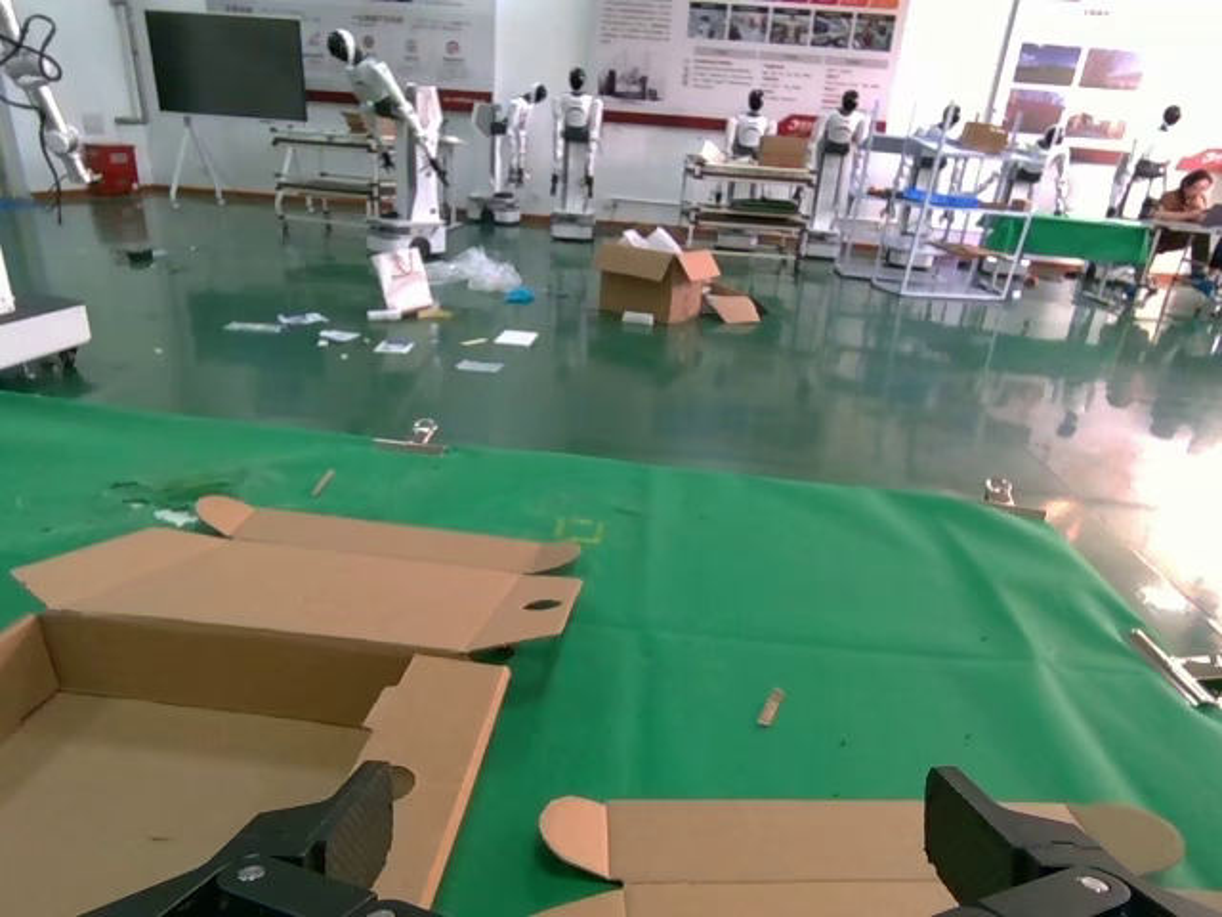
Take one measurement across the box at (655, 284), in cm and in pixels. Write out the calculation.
Actual size: about 55.1 cm
Opposite edges: (602, 280), (701, 289)
Size in pixels = sqrt((701 - 602)^2 + (289 - 280)^2) = 99 px
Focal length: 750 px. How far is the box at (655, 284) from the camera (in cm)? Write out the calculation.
Distance = focal length * actual size / size in pixels = 750 * 55.1 / 99 = 417.4 cm
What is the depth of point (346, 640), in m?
0.405
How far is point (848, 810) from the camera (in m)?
0.382
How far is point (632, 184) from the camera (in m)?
5.758
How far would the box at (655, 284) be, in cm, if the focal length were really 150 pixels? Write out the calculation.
Distance = focal length * actual size / size in pixels = 150 * 55.1 / 99 = 83.5 cm
